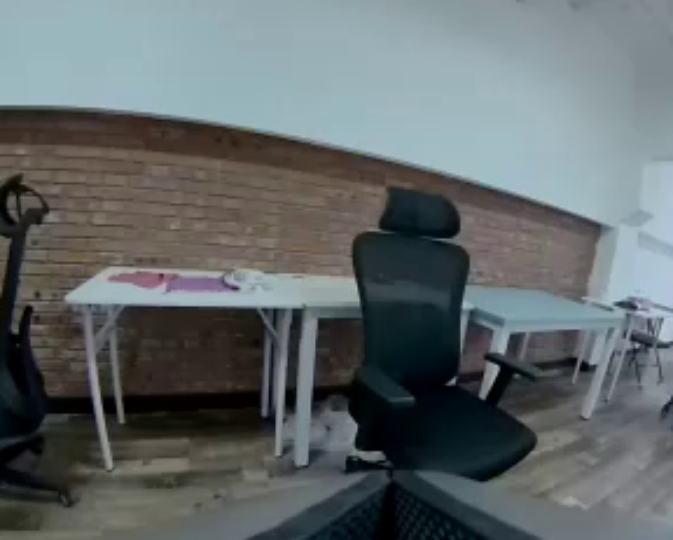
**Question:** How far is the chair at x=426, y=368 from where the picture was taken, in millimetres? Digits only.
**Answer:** 1237

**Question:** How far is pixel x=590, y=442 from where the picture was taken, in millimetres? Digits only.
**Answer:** 1620

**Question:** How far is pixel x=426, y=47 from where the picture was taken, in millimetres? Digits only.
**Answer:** 1732

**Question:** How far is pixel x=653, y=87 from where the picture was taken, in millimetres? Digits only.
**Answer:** 2293

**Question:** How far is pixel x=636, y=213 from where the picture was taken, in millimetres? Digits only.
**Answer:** 2472

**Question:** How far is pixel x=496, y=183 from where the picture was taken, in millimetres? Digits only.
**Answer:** 2055

